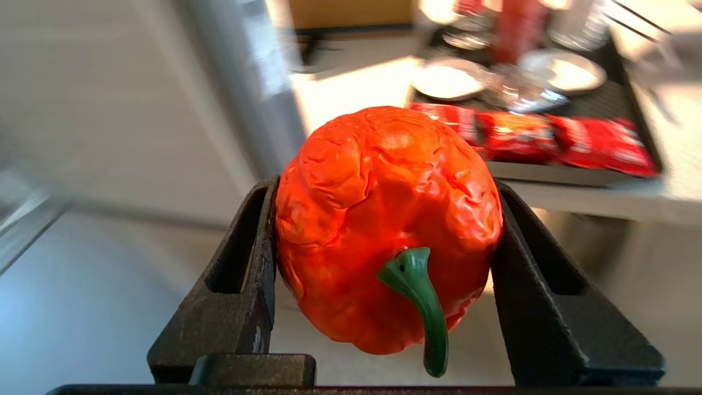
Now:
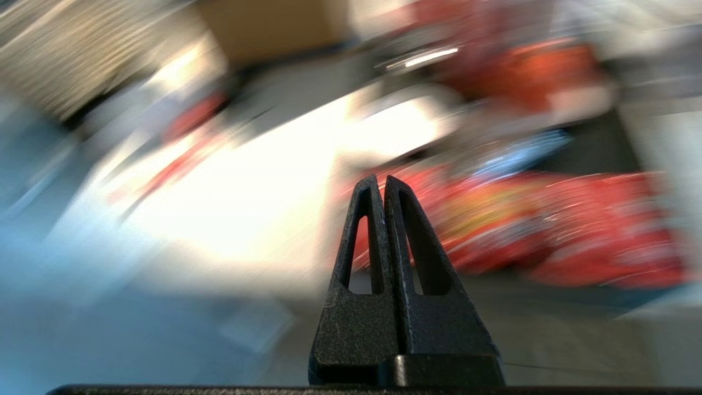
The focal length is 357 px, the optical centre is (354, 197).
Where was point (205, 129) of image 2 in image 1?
hidden
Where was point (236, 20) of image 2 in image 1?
out of view
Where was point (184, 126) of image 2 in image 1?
hidden
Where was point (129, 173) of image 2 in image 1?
hidden
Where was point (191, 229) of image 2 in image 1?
hidden
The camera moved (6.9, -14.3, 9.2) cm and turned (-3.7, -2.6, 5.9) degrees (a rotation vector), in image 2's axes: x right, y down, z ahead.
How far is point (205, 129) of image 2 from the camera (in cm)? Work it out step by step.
Match in image 1: hidden, so can't triangulate
Depth ≈ 60.5 cm
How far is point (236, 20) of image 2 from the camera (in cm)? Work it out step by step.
Match in image 1: out of view, so can't triangulate
Depth ≈ 56.5 cm
